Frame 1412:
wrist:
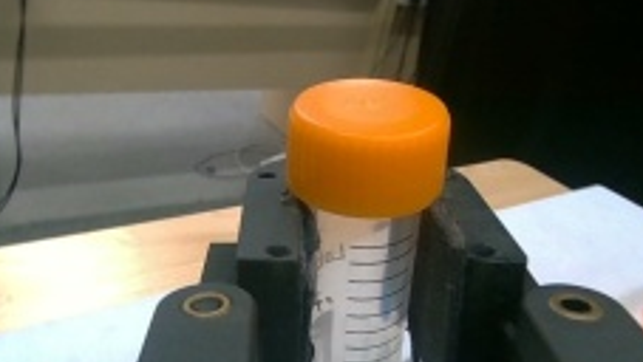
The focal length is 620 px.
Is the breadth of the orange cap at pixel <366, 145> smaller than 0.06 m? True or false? True.
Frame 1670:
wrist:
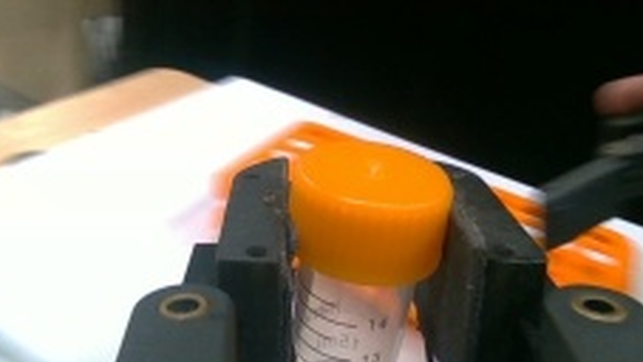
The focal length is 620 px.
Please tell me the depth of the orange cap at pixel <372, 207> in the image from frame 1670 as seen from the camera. 0.089 m.
